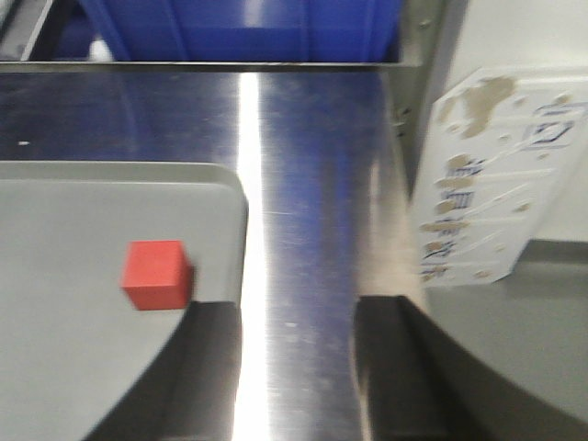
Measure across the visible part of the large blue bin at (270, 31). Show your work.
True span ~ 31.3 cm
Edge pixels: (99, 31), (397, 31)
Span in pixels = 397 - 99 = 298 px
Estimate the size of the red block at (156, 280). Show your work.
True span ~ 4.6 cm
Edge pixels: (156, 241), (156, 309)
Span in pixels = 309 - 241 = 68 px
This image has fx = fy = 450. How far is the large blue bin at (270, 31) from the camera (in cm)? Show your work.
Depth = focal length * true span / span in pixels = 450 * 31.3 / 298 = 47.3 cm
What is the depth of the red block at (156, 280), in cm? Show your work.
Depth = focal length * true span / span in pixels = 450 * 4.6 / 68 = 30.4 cm
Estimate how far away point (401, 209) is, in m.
0.365
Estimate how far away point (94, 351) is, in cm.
29.5
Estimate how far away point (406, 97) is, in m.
0.534
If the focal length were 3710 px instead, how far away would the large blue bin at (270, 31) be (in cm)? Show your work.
Depth = focal length * true span / span in pixels = 3710 * 31.3 / 298 = 389.7 cm
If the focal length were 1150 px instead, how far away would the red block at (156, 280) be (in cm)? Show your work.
Depth = focal length * true span / span in pixels = 1150 * 4.6 / 68 = 77.8 cm
